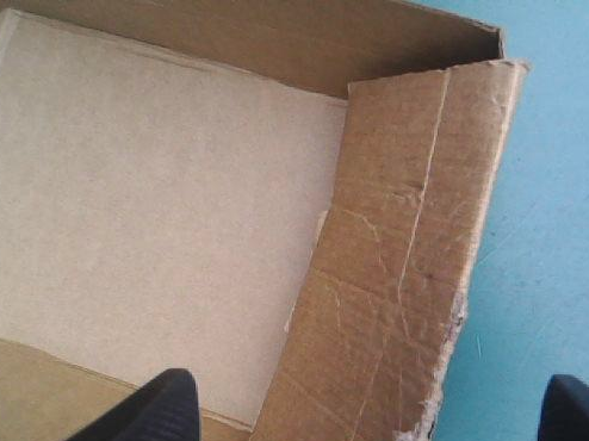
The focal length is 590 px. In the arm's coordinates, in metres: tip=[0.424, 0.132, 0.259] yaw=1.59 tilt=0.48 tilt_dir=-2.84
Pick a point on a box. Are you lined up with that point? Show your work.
Box: pixel (237, 193)
Going straight down, the gripper lands at: (413, 356)
Offset right in the picture ≈ -0.091 m
Offset up in the picture ≈ 0.081 m
Picture right, in the arm's axes = (cos(yaw), sin(yaw)) = (cos(1.59), sin(1.59)) = (-0.019, 1.000)
Picture up, in the arm's axes = (-sin(yaw), cos(yaw)) = (-1.000, -0.019)
Move = offset right · picture right + offset up · picture up = -0.091 · (-0.019, 1.000) + 0.081 · (-1.000, -0.019) = (-0.079, -0.093) m
New position = tip + move = (0.424, 0.132) + (-0.079, -0.093) = (0.345, 0.039) m
Distance to move = √((-0.079)² + (-0.093)²) = 0.122 m
Lined up (within 0.02 m)? 0.122 ≥ 0.02, so no
